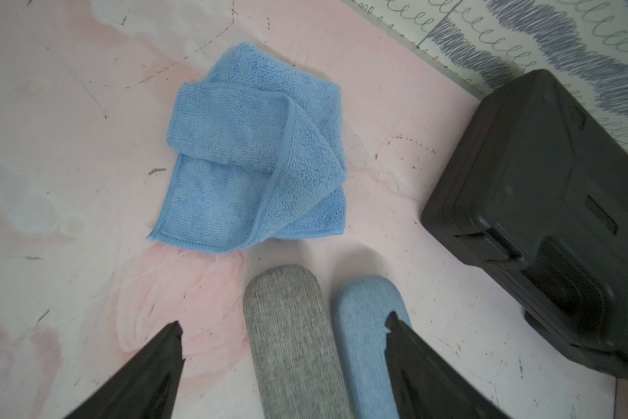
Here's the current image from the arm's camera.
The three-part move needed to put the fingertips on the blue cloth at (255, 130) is 0.023 m left, 0.052 m up and 0.124 m forward.
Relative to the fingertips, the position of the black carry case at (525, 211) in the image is higher.
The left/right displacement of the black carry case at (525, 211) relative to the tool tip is 0.200 m right.
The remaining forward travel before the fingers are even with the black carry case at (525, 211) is 0.110 m.
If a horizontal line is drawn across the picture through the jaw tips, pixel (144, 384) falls below it.
